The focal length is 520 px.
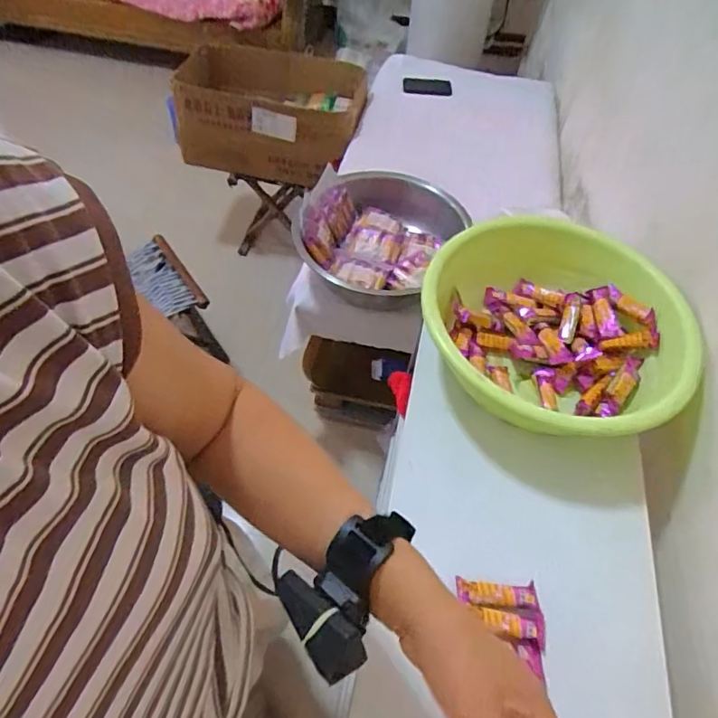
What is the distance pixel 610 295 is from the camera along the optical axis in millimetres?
734

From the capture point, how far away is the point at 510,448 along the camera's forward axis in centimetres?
66.0

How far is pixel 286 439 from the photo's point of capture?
37.0 centimetres

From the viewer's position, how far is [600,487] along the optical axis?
0.609 metres

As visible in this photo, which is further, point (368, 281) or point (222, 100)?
point (222, 100)

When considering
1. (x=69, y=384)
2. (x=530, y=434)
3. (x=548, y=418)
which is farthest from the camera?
(x=530, y=434)

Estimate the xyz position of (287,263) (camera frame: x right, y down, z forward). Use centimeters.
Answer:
(-26.8, -35.6, 194.4)

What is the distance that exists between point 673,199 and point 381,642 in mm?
1156

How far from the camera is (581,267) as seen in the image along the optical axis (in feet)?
2.469

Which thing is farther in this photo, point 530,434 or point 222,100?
point 222,100

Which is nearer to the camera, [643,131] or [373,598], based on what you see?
[373,598]

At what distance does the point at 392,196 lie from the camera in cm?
119.6

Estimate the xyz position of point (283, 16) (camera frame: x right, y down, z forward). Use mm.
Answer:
(-337, -1526, 2325)

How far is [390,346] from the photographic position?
3.817ft

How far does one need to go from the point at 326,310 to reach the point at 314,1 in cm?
198.5

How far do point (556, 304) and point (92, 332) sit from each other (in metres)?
0.669

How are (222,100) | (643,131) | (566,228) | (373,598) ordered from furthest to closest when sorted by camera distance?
(222,100) → (643,131) → (566,228) → (373,598)

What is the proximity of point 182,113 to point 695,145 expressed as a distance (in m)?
1.302

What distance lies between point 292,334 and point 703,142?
941 millimetres

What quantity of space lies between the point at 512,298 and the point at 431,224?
485 mm

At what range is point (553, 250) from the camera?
2.484 ft

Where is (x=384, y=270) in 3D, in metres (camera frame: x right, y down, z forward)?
(0.055, -0.187, 1.106)

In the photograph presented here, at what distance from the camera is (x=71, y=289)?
0.225 m
